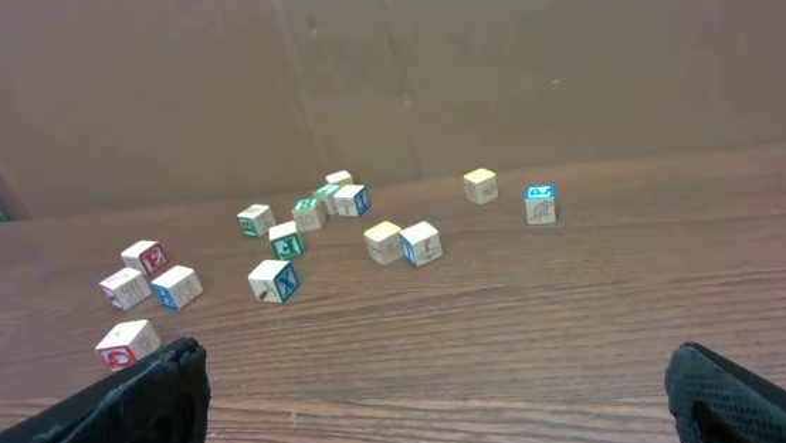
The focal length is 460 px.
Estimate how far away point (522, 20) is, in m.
0.545
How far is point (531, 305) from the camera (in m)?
0.376
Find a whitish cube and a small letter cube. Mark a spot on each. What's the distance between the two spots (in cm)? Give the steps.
Whitish cube: pixel (422, 249), depth ≈ 45.2 cm
Small letter cube: pixel (382, 237), depth ≈ 46.5 cm
Offset in the image plane ≈ 4.2 cm
Depth offset = 46.5 − 45.2 = 1.3 cm
Total distance = √(offset in the image plane² + depth offset²) = √(4.2² + 1.3²) = 4.4 cm
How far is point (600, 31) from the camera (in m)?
0.538
